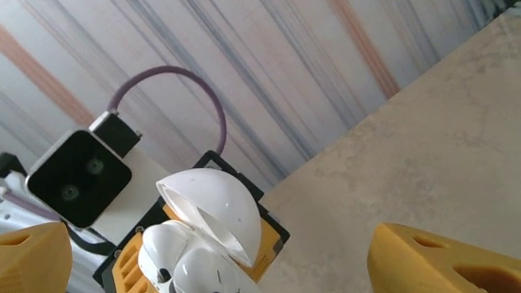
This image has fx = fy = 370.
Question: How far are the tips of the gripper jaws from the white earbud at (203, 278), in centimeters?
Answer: 1.7 centimeters

